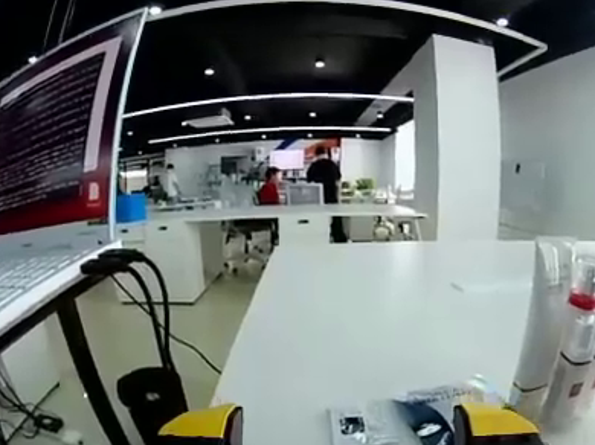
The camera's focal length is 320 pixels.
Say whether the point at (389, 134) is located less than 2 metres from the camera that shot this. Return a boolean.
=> False
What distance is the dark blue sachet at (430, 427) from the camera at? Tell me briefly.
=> I'd estimate 0.24 metres.
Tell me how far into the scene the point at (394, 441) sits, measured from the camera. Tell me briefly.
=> Roughly 0.23 metres.
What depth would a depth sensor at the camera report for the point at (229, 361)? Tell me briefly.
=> I'd say 0.40 metres.
